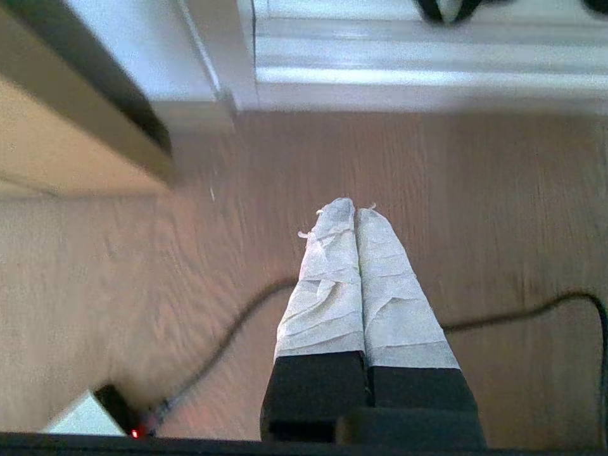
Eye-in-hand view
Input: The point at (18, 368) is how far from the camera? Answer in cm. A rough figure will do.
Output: The camera is 56 cm from the point at (18, 368).
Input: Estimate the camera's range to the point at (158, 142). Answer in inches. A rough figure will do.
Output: Somewhere near 24 in.
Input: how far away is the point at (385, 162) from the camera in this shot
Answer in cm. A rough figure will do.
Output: Somewhere near 61 cm.
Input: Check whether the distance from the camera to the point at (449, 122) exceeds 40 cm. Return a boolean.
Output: true
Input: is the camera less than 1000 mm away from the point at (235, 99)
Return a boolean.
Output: true
